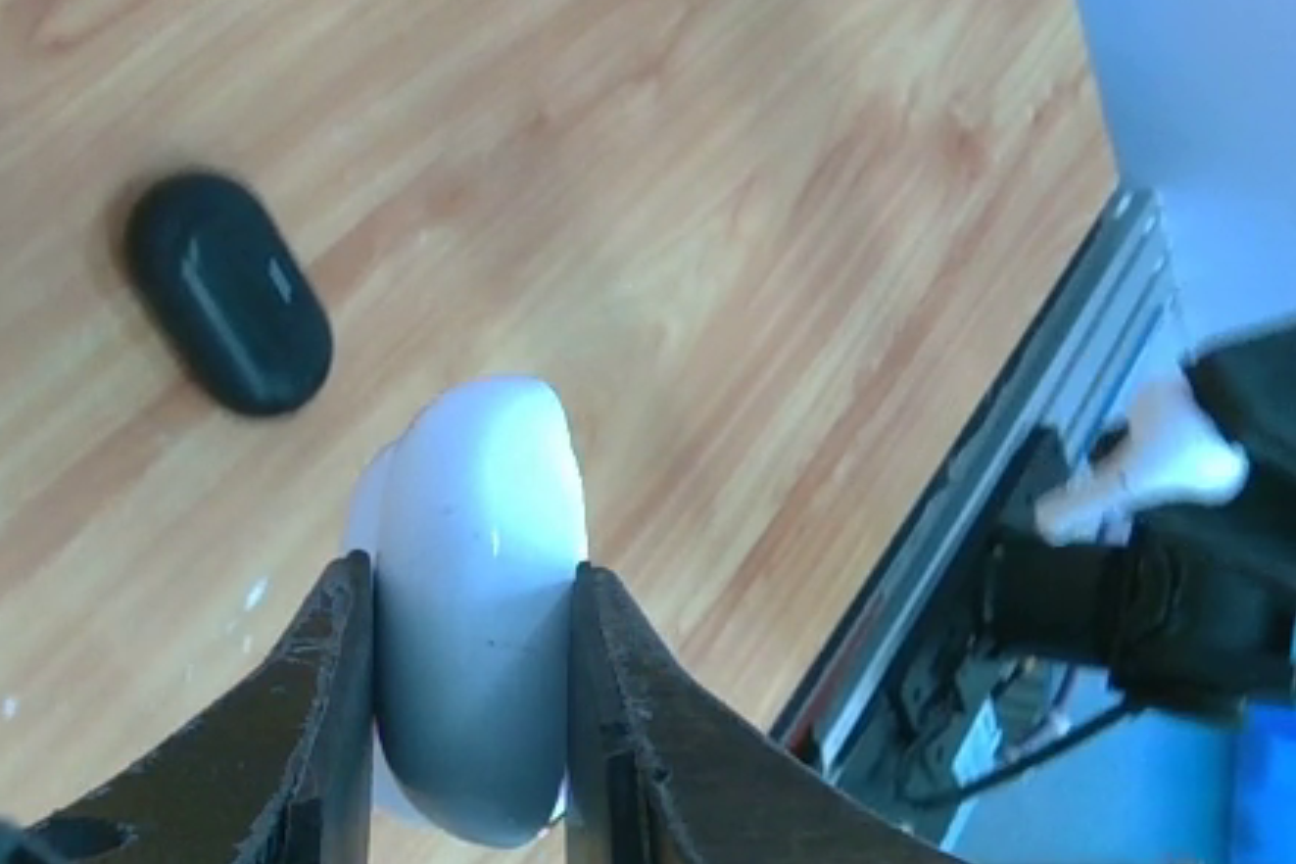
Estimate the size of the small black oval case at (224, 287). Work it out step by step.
Physical size ≈ 6.5 cm
Endpoints: (158, 180), (297, 406)
Size in pixels = √((297 - 158)² + (406 - 180)²) = 265 px
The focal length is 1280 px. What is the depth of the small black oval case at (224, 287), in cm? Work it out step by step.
Distance from the camera = focal length · physical size / size in pixels = 1280 · 6.5 / 265 = 31.4 cm
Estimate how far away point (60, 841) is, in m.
0.074
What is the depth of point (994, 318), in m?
0.641
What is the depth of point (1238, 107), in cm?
71.4
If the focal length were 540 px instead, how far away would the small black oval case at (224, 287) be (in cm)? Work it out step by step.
Distance from the camera = focal length · physical size / size in pixels = 540 · 6.5 / 265 = 13.2 cm
